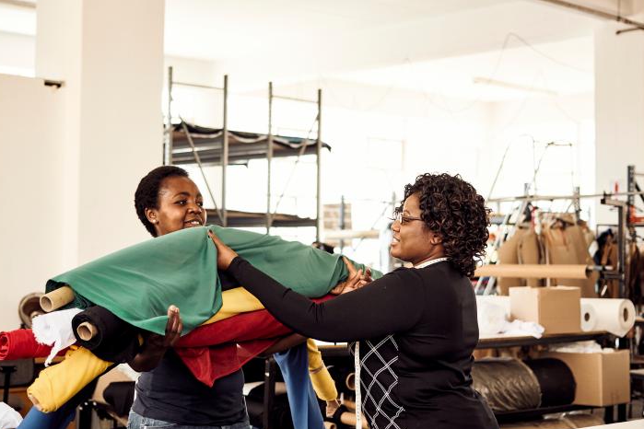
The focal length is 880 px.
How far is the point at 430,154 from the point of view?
15.5 meters

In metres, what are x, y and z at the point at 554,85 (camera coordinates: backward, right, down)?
(-14.32, 3.77, -2.10)

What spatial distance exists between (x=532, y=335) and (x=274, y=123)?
28.8 feet

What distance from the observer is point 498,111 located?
16.2 meters

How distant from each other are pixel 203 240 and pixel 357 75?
38.5 feet

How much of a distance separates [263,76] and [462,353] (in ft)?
31.6

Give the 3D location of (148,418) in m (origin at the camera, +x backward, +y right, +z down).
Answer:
(-2.11, -0.41, 0.49)

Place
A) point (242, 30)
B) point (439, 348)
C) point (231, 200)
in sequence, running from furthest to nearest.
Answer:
point (231, 200) > point (242, 30) > point (439, 348)

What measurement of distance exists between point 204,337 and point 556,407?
3534mm

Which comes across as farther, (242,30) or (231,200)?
(231,200)

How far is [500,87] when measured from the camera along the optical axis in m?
14.7

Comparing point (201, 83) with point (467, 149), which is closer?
point (201, 83)

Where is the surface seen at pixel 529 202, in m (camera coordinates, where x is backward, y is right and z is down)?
(-8.42, 1.98, -0.11)

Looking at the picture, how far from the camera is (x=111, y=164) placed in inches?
215

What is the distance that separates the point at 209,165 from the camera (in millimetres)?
7560

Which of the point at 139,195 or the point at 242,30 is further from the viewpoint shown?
the point at 242,30

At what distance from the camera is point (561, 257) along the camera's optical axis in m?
7.81

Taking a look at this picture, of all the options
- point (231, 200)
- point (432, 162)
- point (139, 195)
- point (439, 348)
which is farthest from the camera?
point (432, 162)

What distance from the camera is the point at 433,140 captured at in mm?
15552

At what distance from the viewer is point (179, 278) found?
204 cm

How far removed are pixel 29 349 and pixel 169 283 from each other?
334 mm

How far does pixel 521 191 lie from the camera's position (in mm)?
15990

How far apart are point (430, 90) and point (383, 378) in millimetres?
13247
